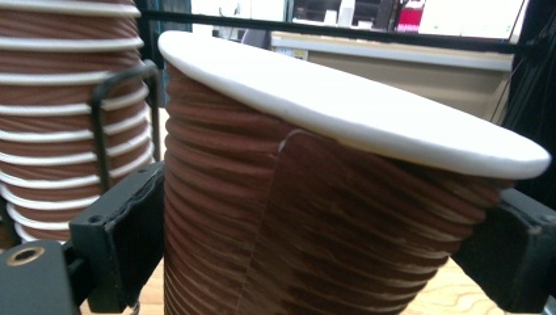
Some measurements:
- Point to any cup, then give the depth in centimetres.
- <328, 222>, 5.2 centimeters
